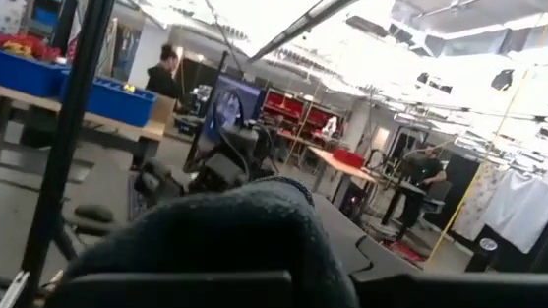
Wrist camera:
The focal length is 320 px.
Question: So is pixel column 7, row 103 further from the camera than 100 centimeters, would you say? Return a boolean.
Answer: True

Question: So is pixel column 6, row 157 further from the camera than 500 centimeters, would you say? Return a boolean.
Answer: False

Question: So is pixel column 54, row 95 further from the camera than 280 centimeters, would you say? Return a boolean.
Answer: False

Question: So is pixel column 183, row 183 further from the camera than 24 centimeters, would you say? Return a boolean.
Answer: True

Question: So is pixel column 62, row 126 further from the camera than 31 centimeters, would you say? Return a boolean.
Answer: True

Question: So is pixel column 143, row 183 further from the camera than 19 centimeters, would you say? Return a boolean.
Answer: True

